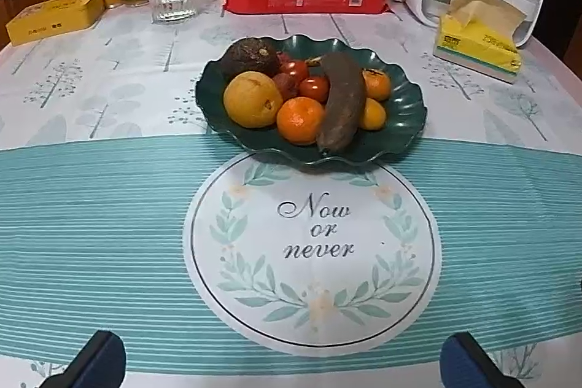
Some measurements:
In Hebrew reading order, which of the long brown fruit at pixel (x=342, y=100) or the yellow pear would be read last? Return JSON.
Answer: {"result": "the yellow pear"}
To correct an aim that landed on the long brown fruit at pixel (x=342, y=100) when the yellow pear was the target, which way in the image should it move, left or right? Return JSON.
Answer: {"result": "left"}
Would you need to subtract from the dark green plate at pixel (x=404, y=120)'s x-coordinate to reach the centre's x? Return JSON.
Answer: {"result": "yes"}
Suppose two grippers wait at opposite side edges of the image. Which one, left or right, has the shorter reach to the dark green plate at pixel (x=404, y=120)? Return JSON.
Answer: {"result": "right"}
